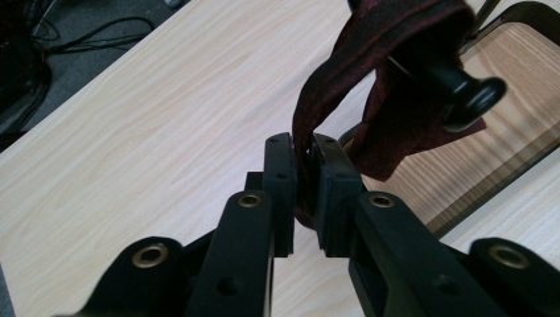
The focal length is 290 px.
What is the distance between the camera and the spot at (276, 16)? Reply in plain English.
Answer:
Measured from the camera, the spot at (276, 16) is 0.308m away.
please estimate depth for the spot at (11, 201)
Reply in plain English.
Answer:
The image puts the spot at (11, 201) at a depth of 0.319m.
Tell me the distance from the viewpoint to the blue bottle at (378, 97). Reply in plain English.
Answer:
I don't see the blue bottle anywhere in the frame.
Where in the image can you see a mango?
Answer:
No mango in view, so I can't say.
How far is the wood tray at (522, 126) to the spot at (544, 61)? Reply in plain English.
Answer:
A string stretched from the wood tray at (522, 126) to the spot at (544, 61) would measure 0.059m.
